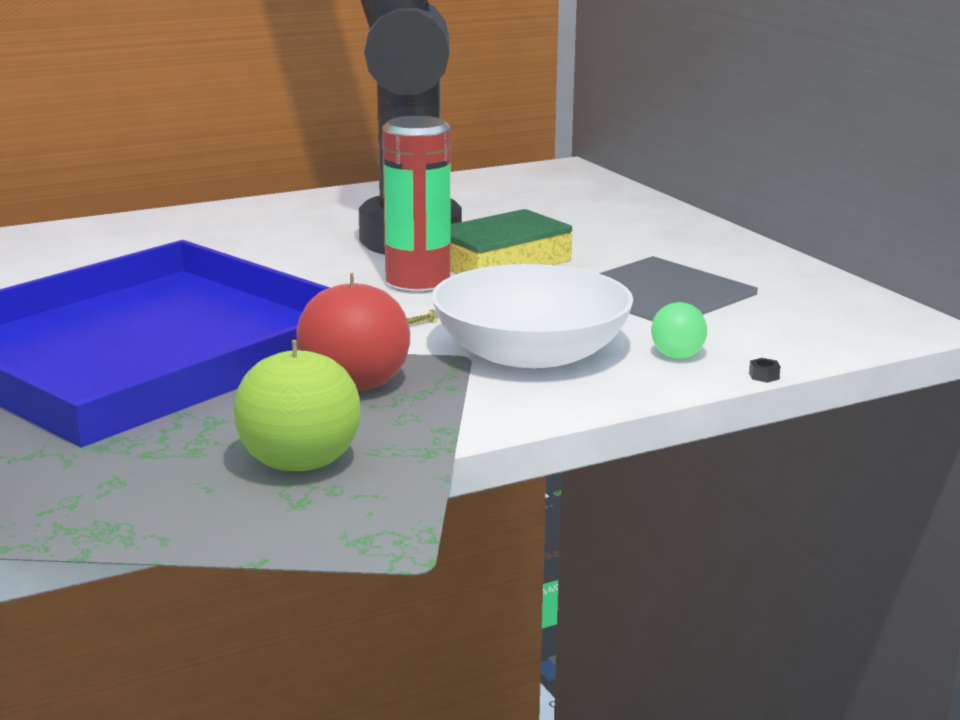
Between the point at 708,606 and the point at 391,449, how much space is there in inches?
27.57

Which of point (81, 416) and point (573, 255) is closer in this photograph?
point (81, 416)

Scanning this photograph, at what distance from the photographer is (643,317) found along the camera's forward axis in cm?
107.2

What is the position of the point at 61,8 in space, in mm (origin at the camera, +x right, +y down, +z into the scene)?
(-396, -332, 1322)

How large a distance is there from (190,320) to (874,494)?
0.591 m

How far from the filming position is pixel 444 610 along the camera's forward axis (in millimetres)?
1785

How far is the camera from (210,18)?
4.561ft

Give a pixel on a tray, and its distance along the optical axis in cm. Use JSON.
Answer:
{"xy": [140, 337], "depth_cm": 101.9}

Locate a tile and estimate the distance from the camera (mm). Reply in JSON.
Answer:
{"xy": [676, 286], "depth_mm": 1123}

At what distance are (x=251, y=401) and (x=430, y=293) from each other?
0.347 metres

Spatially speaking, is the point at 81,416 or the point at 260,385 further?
the point at 81,416

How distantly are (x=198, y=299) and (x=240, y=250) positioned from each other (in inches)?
5.44

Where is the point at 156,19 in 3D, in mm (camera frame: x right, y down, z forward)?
(-316, -333, 1366)

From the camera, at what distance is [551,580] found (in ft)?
7.977

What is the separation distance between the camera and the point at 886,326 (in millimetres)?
1060

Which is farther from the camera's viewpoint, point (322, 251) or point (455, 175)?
point (455, 175)

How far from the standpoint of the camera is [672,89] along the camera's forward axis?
4.465ft

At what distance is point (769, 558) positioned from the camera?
4.423 feet

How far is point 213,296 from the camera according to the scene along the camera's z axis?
110.2 centimetres
